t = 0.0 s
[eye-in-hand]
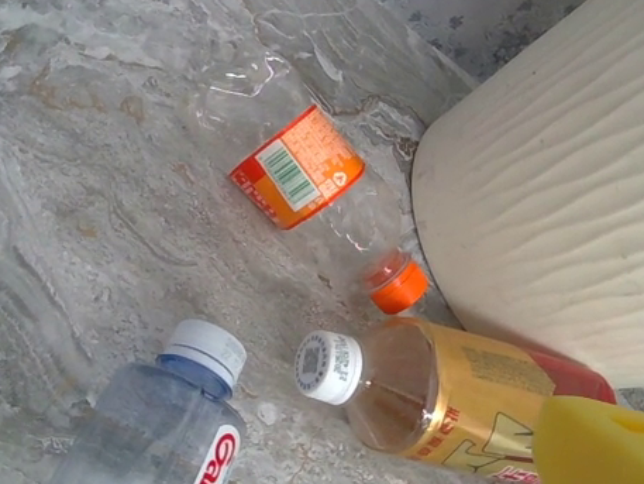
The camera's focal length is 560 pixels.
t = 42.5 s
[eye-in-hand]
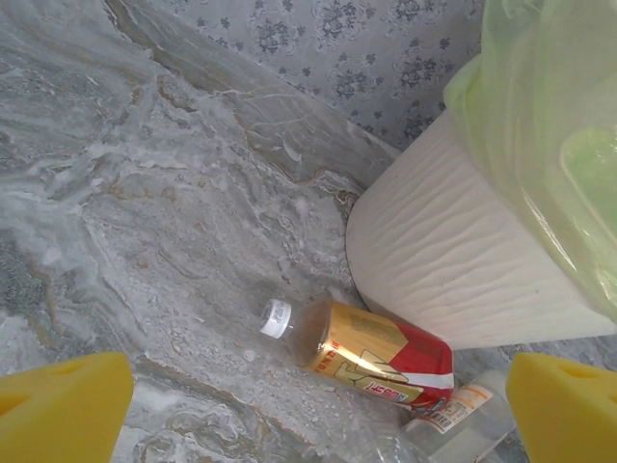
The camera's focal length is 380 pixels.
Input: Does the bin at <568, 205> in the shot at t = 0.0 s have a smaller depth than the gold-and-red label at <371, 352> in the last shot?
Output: yes
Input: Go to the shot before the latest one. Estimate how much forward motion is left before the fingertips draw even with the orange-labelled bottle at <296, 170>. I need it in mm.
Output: roughly 177 millimeters
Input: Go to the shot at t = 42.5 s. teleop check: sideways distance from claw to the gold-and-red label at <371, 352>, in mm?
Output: right 45 millimeters
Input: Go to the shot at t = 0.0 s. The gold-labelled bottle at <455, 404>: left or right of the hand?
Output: right
